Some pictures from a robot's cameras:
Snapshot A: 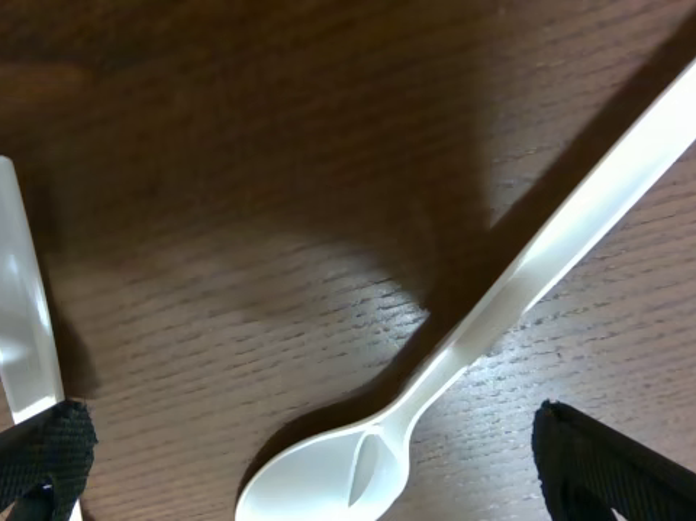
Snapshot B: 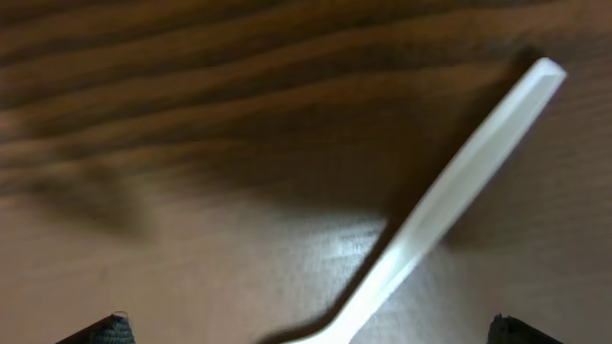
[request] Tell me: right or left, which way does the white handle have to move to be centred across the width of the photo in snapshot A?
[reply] left
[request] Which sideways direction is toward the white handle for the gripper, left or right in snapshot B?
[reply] right
